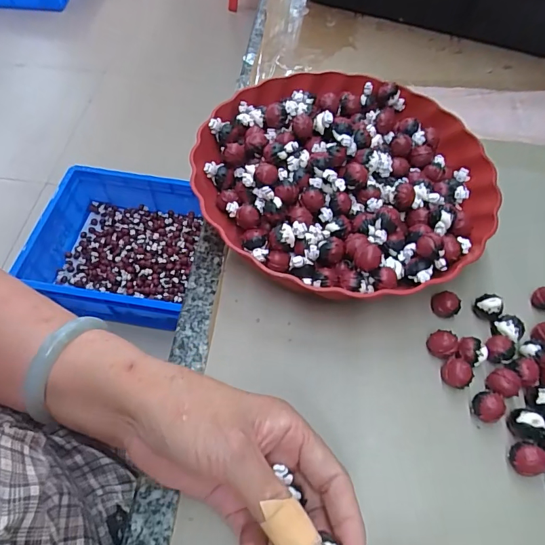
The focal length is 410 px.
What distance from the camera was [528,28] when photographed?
0.52 metres

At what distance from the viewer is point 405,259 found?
321mm

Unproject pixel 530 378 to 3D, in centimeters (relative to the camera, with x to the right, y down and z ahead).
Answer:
(17.8, 7.3, 28.5)

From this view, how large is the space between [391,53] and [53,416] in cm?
54.6

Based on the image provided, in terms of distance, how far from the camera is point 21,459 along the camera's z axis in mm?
183

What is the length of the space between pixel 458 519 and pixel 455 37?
57.1 centimetres

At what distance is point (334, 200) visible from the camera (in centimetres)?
33.2

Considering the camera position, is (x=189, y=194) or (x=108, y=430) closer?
(x=108, y=430)

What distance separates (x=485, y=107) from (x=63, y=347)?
49.6 centimetres

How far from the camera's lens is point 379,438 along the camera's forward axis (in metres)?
0.27

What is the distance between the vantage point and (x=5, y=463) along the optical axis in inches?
6.82

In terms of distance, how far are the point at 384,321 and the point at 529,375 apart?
4.04 inches

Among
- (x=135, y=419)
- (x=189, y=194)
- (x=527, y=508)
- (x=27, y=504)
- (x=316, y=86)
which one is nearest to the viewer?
(x=27, y=504)

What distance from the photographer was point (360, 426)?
27.3 centimetres

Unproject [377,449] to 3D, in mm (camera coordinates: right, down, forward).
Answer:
(68, 114, 266)

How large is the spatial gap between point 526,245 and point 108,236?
1093 mm

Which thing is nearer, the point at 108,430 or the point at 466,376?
the point at 108,430

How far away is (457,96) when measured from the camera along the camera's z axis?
482mm

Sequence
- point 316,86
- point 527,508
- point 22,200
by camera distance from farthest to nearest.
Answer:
point 22,200 > point 316,86 > point 527,508

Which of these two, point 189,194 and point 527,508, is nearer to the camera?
point 527,508

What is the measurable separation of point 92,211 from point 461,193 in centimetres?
119.5

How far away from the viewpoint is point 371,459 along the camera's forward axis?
0.26 m

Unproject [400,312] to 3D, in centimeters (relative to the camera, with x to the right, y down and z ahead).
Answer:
(10.0, 3.1, 32.1)
